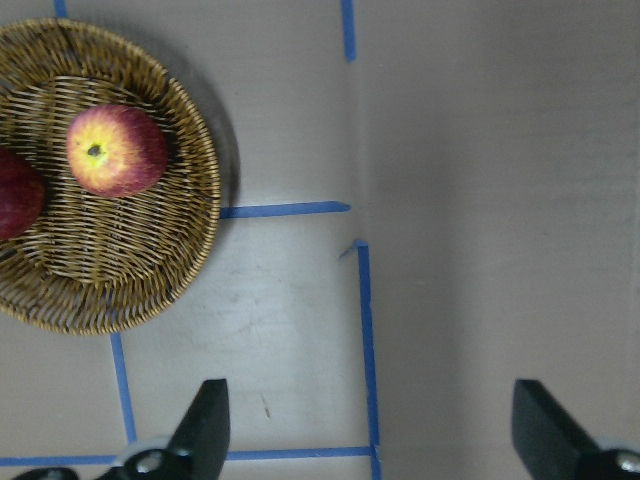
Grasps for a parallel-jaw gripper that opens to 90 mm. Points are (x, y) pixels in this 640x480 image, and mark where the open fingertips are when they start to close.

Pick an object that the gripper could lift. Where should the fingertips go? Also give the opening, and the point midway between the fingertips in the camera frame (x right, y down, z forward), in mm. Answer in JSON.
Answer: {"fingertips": [[115, 92], [129, 206]], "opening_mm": 90, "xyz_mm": [-166, -72, 375]}

